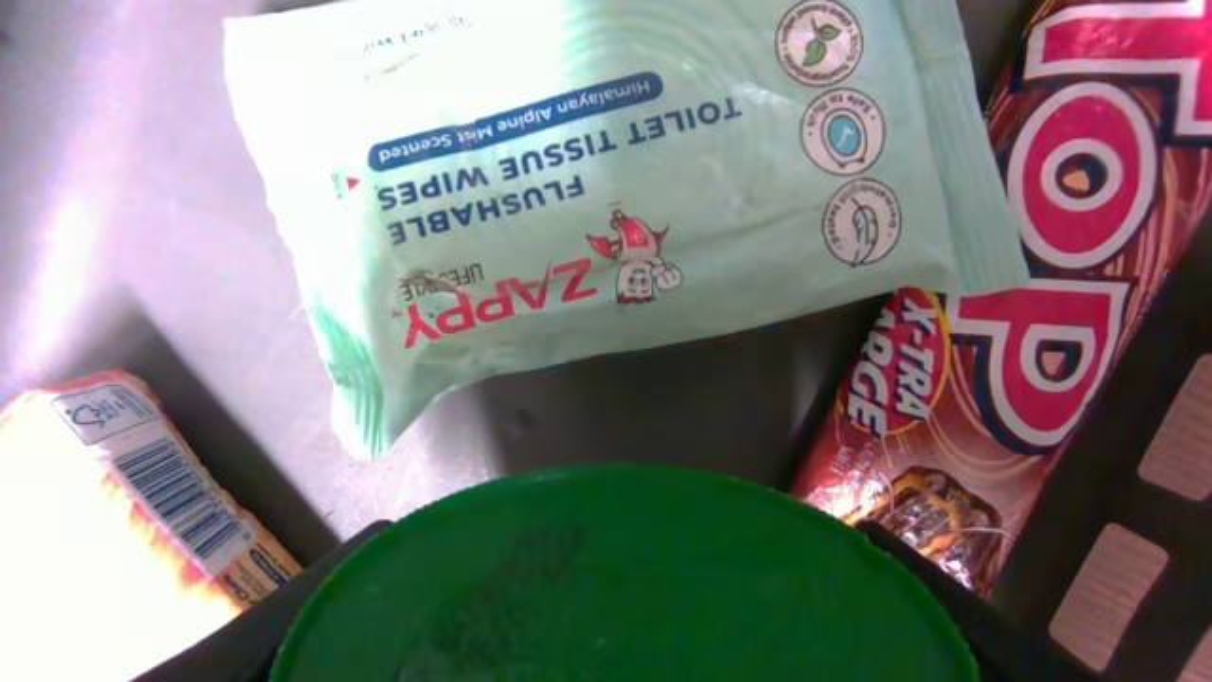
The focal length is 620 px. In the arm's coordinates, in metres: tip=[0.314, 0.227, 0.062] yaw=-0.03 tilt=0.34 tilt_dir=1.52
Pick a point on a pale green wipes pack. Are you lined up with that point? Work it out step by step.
Pale green wipes pack: at (582, 179)
Where the gripper would land: (605, 470)
Error right in the picture ≈ -0.004 m
Error up in the picture ≈ 0.059 m
Picture right, in the arm's axes = (cos(yaw), sin(yaw)) = (cos(-0.03), sin(-0.03)) = (1.000, -0.030)
Picture up, in the arm's axes = (-sin(yaw), cos(yaw)) = (0.030, 1.000)
Move = error right · picture right + error up · picture up = -0.004 · (1.000, -0.030) + 0.059 · (0.030, 1.000) = (-0.002, 0.059) m
Goal = tip + move = (0.314, 0.227) + (-0.002, 0.059) = (0.312, 0.286) m
Length of the move = √((-0.002)² + 0.059²) = 0.059 m
Lined up (within 0.02 m)? 0.059 ≥ 0.02, so no
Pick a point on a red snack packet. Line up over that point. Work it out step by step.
Red snack packet: at (978, 376)
Where the gripper would land: (605, 470)
Error right in the picture ≈ 0.070 m
Error up in the picture ≈ 0.025 m
Picture right, in the arm's axes = (cos(yaw), sin(yaw)) = (cos(-0.03), sin(-0.03)) = (1.000, -0.030)
Picture up, in the arm's axes = (-sin(yaw), cos(yaw)) = (0.030, 1.000)
Move = error right · picture right + error up · picture up = 0.070 · (1.000, -0.030) + 0.025 · (0.030, 1.000) = (0.071, 0.023) m
Goal = tip + move = (0.314, 0.227) + (0.071, 0.023) = (0.385, 0.250) m
Length of the move = √(0.071² + 0.023²) = 0.075 m
Lined up already (within 0.02 m)? 0.075 ≥ 0.02, so no
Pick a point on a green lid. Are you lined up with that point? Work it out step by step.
Green lid: at (629, 574)
Where the gripper would land: (605, 470)
Error right in the picture ≈ 0.004 m
Error up in the picture ≈ 0.012 m (measured in the arm's xy plane; from this camera angle, the point appears below the landing spot)
Picture right, in the arm's axes = (cos(yaw), sin(yaw)) = (cos(-0.03), sin(-0.03)) = (1.000, -0.030)
Picture up, in the arm's axes = (-sin(yaw), cos(yaw)) = (0.030, 1.000)
Move = error right · picture right + error up · picture up = 0.004 · (1.000, -0.030) + 0.012 · (0.030, 1.000) = (0.004, 0.012) m
Goal = tip + move = (0.314, 0.227) + (0.004, 0.012) = (0.318, 0.239) m
Length of the move = √(0.004² + 0.012²) = 0.013 m
Lined up (within 0.02 m)? 0.013 < 0.02, so yes
